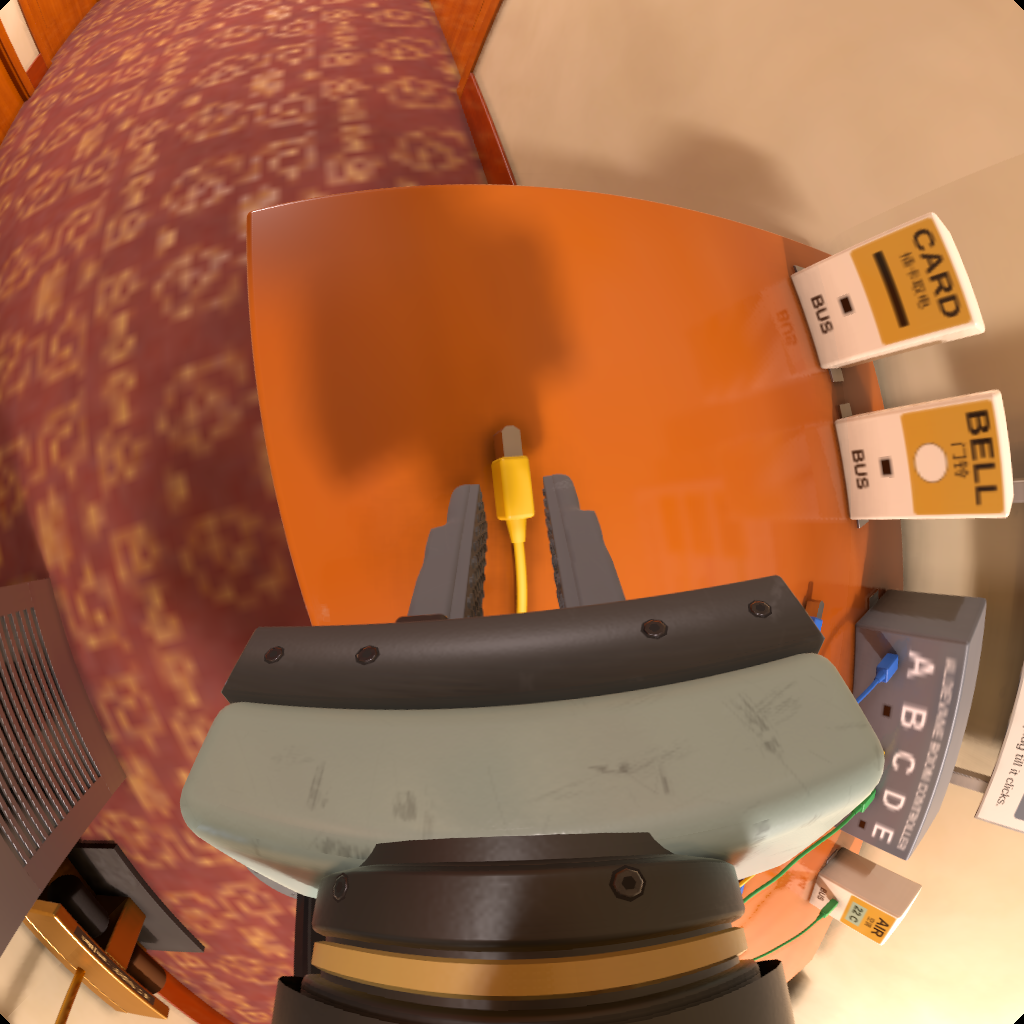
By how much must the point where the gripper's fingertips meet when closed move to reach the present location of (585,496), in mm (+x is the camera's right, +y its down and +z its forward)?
(34, -4, 40)

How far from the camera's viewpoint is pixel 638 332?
21.8 cm

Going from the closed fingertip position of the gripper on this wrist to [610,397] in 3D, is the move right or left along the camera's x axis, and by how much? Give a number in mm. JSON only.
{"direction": "right", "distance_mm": 49}

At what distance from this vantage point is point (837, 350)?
10.25 inches

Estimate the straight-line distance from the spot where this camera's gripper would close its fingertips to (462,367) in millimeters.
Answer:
69

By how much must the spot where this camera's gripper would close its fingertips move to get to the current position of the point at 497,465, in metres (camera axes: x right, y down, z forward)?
(-0.007, -0.016, 0.015)

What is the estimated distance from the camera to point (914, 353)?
0.960ft

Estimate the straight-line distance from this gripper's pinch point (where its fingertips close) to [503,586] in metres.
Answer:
0.045

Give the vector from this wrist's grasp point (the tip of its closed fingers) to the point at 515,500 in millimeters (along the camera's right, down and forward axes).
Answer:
(1, -1, 12)

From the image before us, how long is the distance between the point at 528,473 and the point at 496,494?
17 millimetres

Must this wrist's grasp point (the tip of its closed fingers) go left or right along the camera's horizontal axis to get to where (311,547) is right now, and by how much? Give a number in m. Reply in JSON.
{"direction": "left", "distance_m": 0.082}

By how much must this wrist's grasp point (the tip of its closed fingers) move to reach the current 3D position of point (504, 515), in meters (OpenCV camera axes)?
(-0.004, 0.005, 0.013)

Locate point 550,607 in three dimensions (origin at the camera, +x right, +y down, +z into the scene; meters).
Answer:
(0.018, 0.044, 0.197)

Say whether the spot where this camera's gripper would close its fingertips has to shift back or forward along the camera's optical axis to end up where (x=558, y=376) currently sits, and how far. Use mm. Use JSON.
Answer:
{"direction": "forward", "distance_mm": 37}

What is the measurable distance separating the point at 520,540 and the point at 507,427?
48mm

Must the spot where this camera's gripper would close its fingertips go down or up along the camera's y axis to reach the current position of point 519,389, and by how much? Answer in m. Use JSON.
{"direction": "up", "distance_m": 0.053}

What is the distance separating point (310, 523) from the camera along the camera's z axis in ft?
0.534

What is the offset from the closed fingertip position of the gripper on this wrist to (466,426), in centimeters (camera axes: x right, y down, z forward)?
(-2.1, -3.4, 2.1)

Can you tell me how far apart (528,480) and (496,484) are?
0.014 m

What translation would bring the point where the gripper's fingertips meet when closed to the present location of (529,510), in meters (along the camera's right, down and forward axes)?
(0.006, 0.003, 0.014)
